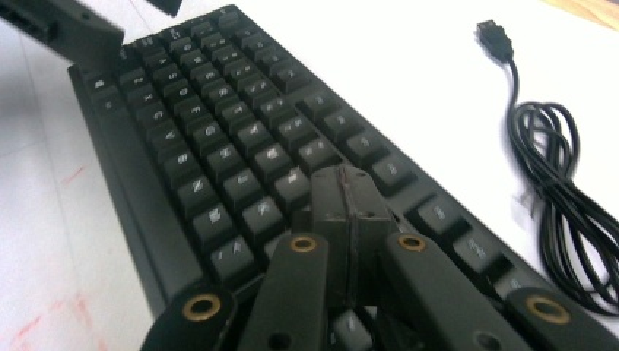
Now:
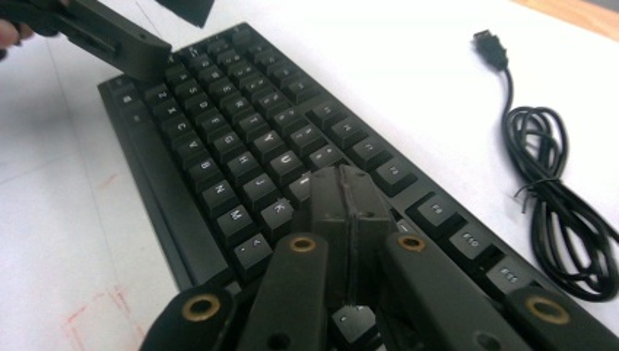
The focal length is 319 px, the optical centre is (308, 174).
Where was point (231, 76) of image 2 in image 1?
[215, 62]
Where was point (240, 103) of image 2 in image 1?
[223, 90]
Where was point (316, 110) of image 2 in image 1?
[307, 100]
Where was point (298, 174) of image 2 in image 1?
[285, 170]
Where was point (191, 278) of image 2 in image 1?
[161, 287]
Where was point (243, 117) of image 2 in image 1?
[226, 106]
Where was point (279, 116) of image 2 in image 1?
[266, 106]
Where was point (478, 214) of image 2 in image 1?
[482, 218]
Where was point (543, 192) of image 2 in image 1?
[553, 194]
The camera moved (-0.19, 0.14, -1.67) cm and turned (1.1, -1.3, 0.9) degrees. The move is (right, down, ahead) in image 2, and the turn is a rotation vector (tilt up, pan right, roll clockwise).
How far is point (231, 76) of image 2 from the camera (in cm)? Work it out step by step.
Match in image 1: (215, 62)
Lens distortion: small
Corrected for the turn = (215, 62) rotated by (-1.1, 1.3, -0.9) degrees = (222, 71)
Shift in x = 222 − 231 = -9 px, too small to triangulate
Depth by eye ≈ 22.1 cm
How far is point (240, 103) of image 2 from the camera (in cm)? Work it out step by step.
Match in image 1: (223, 90)
Lens distortion: small
Corrected for the turn = (223, 90) rotated by (-1.1, 1.3, -0.9) degrees = (230, 98)
Shift in x = 230 − 240 = -10 px
Pixels from centre = 230 − 308 = -78 px
Depth = (focal length × move right − pixels from centre × move ahead) ÷ shift = (319 × (-0.19) − (-78) × (-1.67)) ÷ (-10) = (-60.61 − 130.26) ÷ (-10) = -190.87 ÷ (-10) = 19.1 cm
